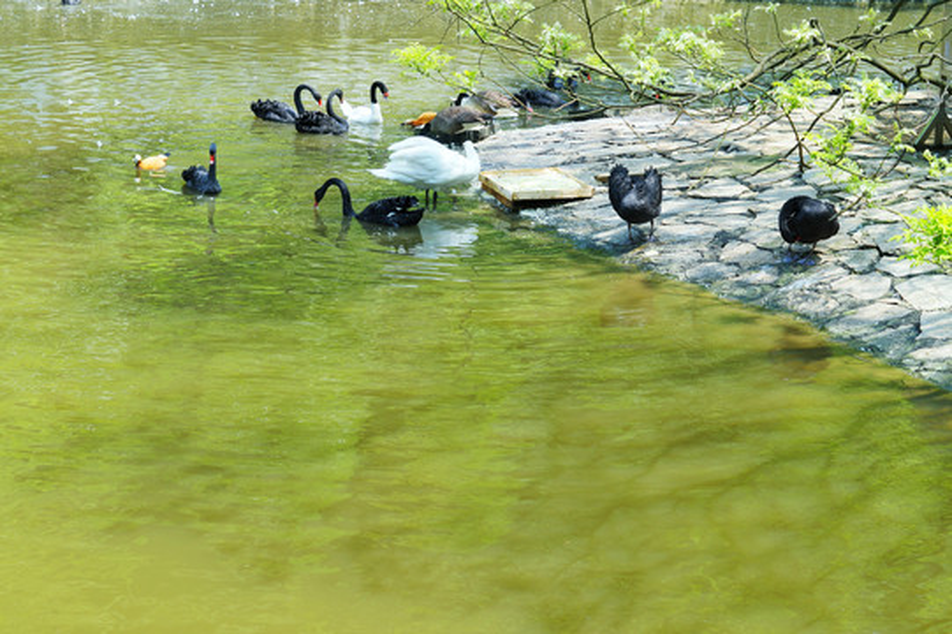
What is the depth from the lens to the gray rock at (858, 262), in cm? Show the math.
Opposite edges: (838, 261), (878, 261)
Physical span across the view ≈ 39.3 cm
Span in pixels = 878 - 838 = 40 px
Focal length ≈ 1000 px
Distance = focal length × physical span / span in pixels = 1000 × 39.3 / 40 = 982.5 cm
